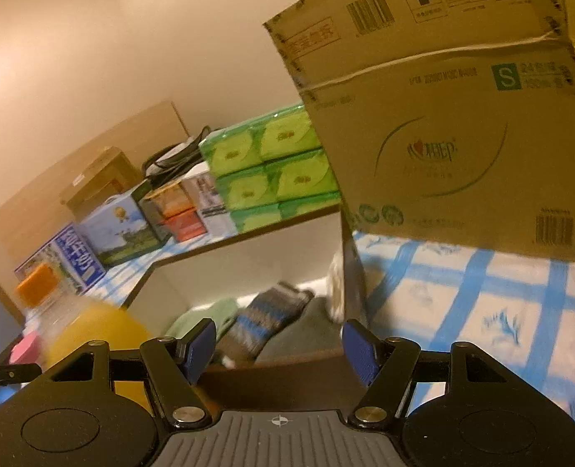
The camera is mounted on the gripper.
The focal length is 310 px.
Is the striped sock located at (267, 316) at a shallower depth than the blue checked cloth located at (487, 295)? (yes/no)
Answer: No
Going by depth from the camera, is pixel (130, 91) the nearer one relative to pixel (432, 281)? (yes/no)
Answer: No
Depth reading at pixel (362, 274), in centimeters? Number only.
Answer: 42.6
